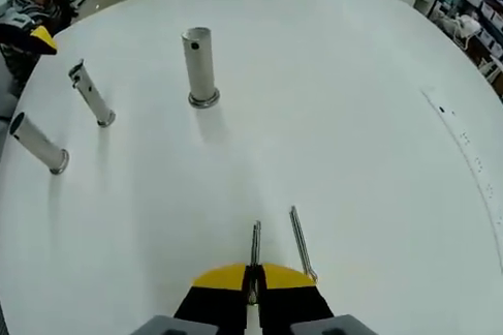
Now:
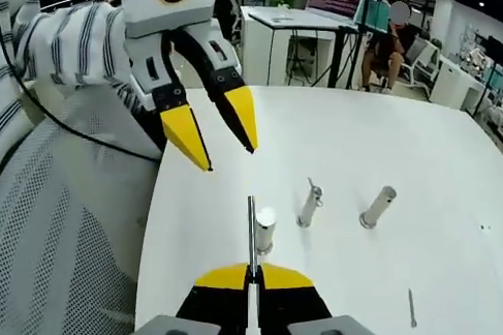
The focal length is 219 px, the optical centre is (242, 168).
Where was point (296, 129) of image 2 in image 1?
[140, 24]
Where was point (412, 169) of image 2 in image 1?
[307, 31]
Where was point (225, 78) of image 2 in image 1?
moved
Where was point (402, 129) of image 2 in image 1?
out of view
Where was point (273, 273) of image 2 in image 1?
on the gripper
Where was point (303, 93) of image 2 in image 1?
out of view
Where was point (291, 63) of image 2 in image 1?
out of view
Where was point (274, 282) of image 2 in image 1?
on the gripper
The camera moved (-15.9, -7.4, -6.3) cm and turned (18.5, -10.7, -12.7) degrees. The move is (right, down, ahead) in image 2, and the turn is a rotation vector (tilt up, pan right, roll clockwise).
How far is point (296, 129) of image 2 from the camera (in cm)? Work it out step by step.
In image 1: (140, 24)
Lens distortion: too large to triangulate
Depth ≈ 39.5 cm
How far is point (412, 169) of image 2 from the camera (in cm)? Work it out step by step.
In image 1: (307, 31)
Lens distortion: too large to triangulate
Depth ≈ 32.3 cm
